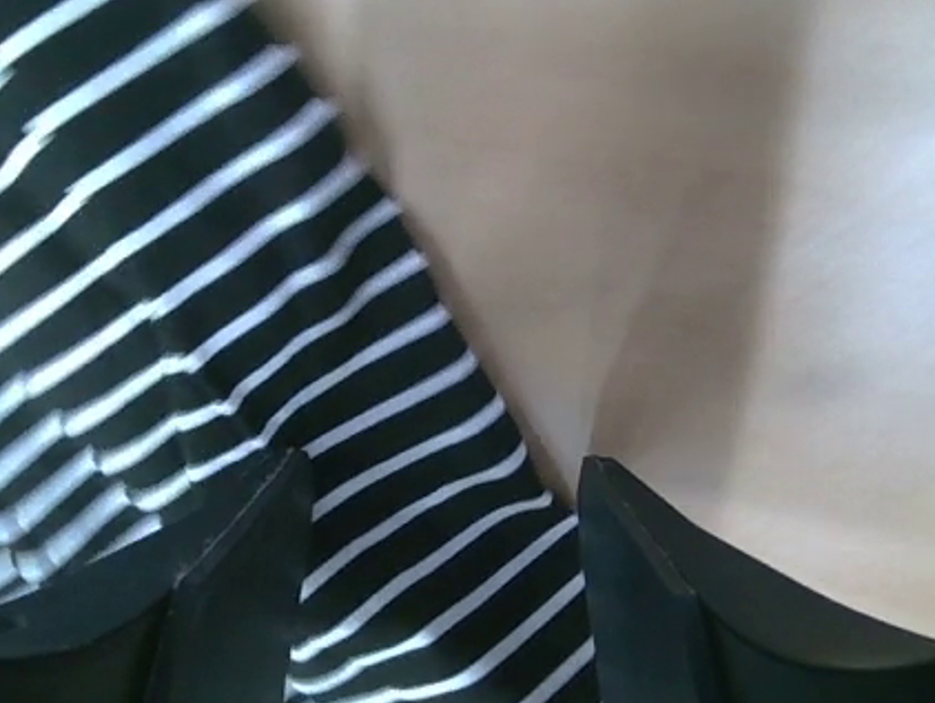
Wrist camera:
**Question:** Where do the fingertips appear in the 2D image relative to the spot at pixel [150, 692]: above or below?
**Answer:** above

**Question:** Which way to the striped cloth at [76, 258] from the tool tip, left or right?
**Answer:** left

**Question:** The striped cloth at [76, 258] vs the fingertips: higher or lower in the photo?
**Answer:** higher

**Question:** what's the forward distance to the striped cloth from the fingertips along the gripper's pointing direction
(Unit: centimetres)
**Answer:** 2.6

